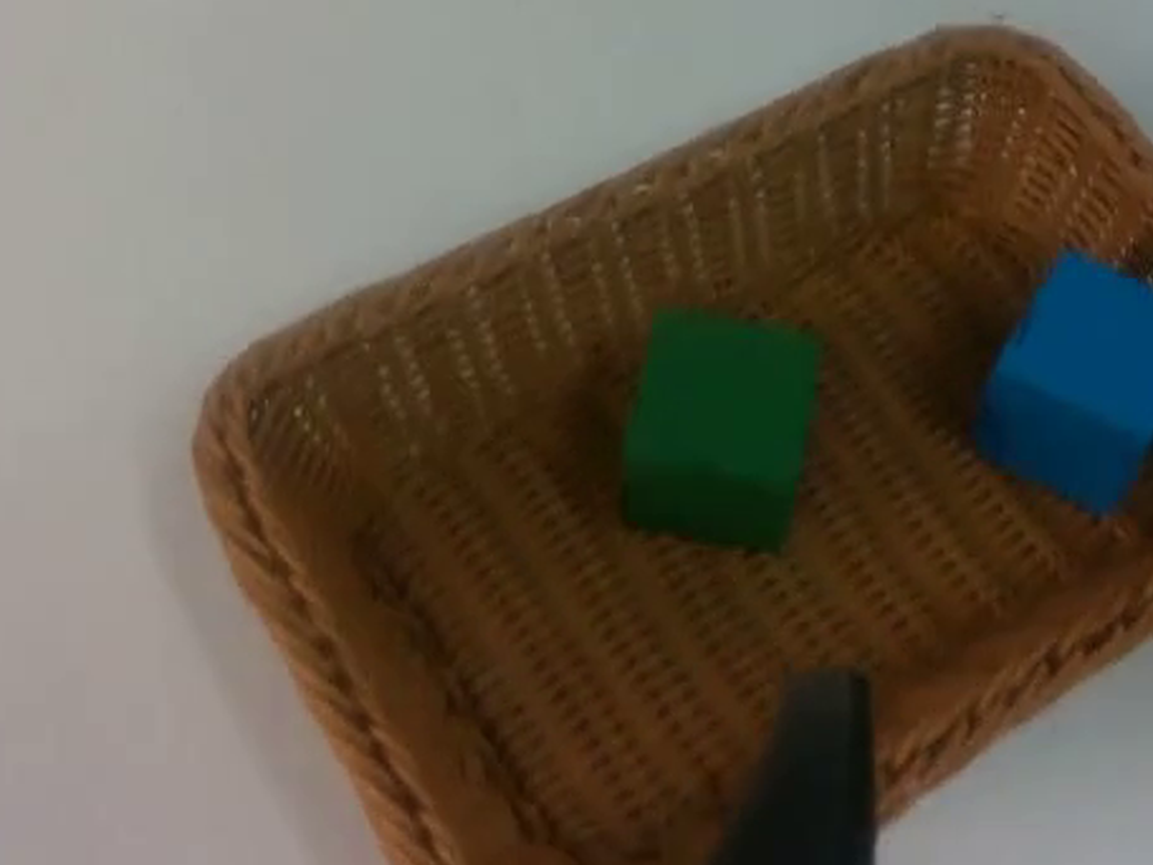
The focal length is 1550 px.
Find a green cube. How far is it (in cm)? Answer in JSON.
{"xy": [714, 438], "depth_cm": 41.9}
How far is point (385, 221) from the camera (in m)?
0.519
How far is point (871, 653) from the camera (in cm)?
44.6
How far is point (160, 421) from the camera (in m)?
0.475
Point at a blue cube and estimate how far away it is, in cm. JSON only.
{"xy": [1091, 370], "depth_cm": 44.0}
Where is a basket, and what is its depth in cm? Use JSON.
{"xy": [539, 684], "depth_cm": 43.1}
